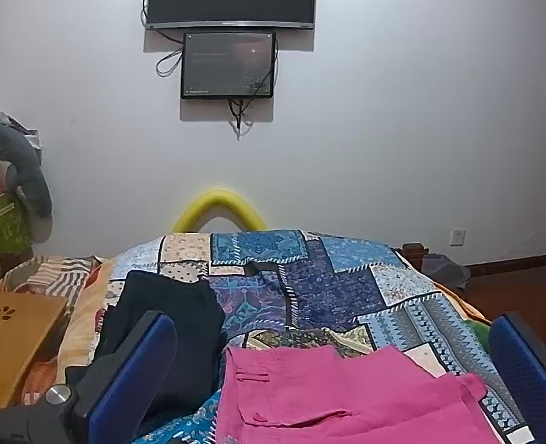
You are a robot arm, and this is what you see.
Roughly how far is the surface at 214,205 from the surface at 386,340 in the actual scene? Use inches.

46.6 inches

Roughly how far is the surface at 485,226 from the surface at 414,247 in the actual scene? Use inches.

41.5 inches

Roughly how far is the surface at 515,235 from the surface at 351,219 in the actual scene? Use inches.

43.5 inches

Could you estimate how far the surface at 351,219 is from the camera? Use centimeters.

180.9 centimeters

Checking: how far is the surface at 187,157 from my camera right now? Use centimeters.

164.3 centimeters

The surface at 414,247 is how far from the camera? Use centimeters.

117.3 centimeters

